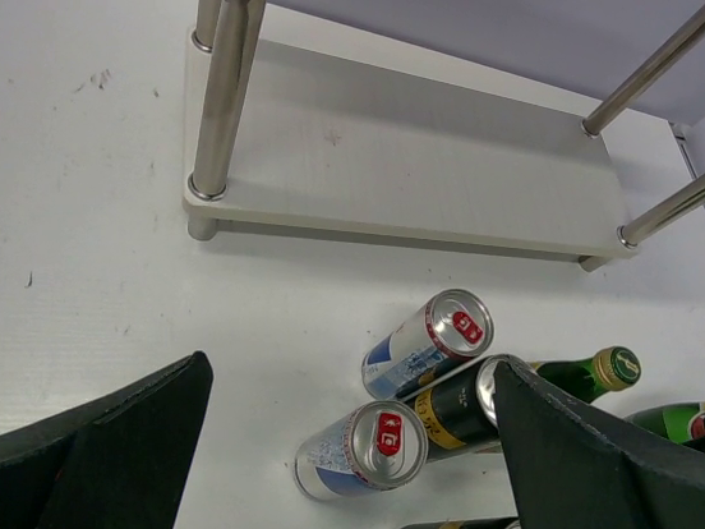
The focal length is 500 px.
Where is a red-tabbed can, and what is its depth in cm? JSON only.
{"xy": [373, 450], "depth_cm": 29.2}
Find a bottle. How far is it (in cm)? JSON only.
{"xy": [682, 422], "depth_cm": 46.0}
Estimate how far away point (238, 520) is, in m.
0.369
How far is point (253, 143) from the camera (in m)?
0.425
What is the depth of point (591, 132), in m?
0.626
